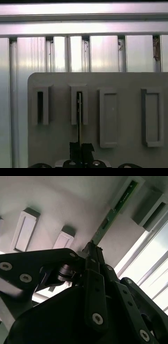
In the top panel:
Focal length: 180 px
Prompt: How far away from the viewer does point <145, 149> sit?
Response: 19.4 cm

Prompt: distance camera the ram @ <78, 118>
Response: 17.3 cm

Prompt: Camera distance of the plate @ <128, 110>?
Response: 19.2 cm

